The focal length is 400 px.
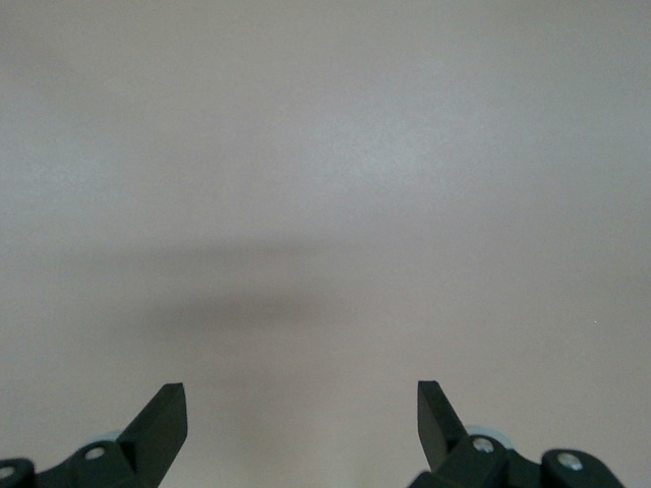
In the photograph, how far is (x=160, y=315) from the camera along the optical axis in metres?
0.611

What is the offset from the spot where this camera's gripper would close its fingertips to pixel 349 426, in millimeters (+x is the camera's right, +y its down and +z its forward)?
(45, 233, 470)

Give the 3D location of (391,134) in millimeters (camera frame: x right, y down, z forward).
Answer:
(92, -162, 573)

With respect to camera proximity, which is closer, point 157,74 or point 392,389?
point 157,74

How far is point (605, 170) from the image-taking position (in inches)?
22.74

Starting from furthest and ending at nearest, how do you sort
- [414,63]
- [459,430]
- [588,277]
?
[588,277] → [414,63] → [459,430]

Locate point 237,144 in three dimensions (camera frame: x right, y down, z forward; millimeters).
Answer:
(-133, -148, 576)

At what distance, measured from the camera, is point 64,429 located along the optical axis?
24.95 inches

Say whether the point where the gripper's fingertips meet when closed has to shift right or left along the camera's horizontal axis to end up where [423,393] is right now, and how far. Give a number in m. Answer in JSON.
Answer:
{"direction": "right", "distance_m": 0.046}

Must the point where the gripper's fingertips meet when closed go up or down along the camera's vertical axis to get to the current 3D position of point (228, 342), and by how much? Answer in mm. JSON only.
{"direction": "down", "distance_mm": 92}

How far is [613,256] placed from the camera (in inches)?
23.44

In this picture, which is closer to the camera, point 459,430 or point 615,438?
point 459,430

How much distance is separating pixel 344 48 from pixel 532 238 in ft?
1.295

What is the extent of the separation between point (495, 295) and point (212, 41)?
0.563 metres

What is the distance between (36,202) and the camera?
58.8 centimetres

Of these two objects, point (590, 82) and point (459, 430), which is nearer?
point (459, 430)

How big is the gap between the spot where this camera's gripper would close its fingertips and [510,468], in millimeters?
86

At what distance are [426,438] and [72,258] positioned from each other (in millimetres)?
633

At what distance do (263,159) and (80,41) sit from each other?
0.308m

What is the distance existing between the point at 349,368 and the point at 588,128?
0.506 meters

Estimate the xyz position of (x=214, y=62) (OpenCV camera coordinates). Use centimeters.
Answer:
(-16.3, -26.2, 56.0)

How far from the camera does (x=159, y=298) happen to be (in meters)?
0.608

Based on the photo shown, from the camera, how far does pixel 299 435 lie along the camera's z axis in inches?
25.05

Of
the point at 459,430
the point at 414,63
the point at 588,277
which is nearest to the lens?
the point at 459,430

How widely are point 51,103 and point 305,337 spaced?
51.1 cm

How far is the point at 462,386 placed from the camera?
62.4 centimetres

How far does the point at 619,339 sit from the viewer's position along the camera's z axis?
0.613 meters
